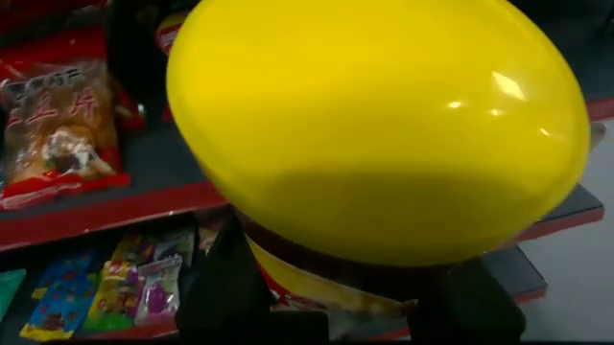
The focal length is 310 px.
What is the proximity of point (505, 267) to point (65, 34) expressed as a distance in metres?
1.481

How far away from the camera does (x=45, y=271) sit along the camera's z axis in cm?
81.1

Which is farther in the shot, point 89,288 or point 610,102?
point 89,288

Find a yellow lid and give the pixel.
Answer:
(378, 125)

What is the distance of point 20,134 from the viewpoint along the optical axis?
0.463m

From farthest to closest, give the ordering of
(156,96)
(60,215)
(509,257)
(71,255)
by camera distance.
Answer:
(509,257)
(71,255)
(156,96)
(60,215)

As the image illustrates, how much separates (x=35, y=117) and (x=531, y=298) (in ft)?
5.041

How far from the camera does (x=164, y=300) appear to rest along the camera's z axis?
0.733 m

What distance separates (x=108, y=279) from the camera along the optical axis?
78.0 cm

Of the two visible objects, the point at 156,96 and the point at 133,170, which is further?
the point at 156,96

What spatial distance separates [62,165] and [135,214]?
0.125m

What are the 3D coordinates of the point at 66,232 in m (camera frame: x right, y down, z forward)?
(-0.347, 0.078, 0.451)

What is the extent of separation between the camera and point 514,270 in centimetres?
119.1

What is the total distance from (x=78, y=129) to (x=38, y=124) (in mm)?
61

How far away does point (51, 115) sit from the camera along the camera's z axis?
459 millimetres

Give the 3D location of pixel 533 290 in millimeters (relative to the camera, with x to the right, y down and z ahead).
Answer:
(847, 417, 1149)

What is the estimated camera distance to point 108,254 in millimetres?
846

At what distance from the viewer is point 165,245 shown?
85.3cm
